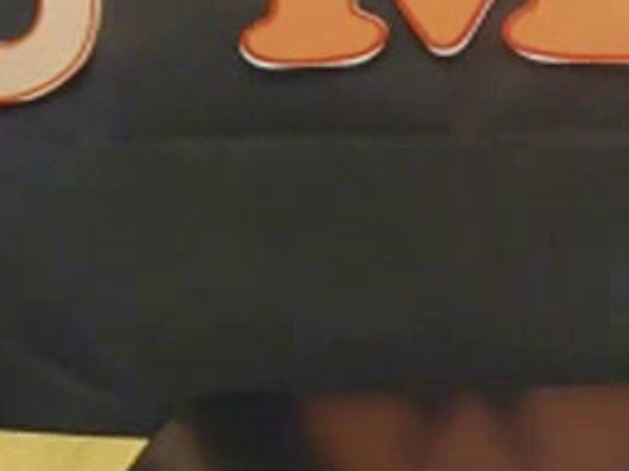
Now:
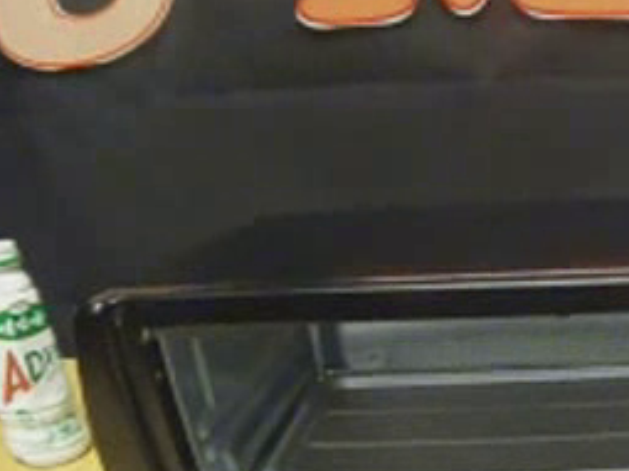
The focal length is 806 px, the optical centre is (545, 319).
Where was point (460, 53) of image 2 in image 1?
[437, 100]
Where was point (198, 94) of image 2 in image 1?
[136, 139]
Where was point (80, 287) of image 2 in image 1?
[30, 347]
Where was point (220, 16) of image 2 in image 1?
[157, 47]
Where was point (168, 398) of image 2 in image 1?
out of view
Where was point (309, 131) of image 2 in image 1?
[266, 185]
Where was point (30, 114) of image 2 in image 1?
out of view
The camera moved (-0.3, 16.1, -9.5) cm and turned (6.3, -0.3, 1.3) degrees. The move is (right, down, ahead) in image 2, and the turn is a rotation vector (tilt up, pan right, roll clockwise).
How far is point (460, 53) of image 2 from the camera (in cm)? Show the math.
In image 1: (437, 100)
Lens distortion: too large to triangulate
Estimated depth ~ 73.2 cm
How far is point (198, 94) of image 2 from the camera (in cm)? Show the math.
In image 1: (136, 139)
Lens distortion: too large to triangulate
Estimated depth ~ 74.7 cm
